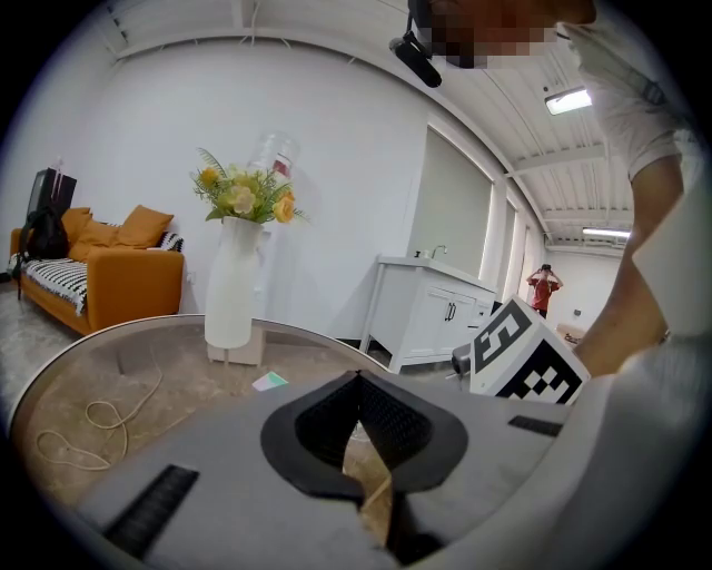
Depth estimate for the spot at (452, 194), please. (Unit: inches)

Approximately 64.0 in.

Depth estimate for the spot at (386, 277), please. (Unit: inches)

Approximately 48.5 in.

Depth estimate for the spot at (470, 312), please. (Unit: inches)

Approximately 44.0 in.

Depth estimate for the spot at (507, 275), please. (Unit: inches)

Approximately 94.0 in.

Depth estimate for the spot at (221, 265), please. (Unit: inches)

Approximately 9.7 in.

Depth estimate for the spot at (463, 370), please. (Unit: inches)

Approximately 4.9 in.

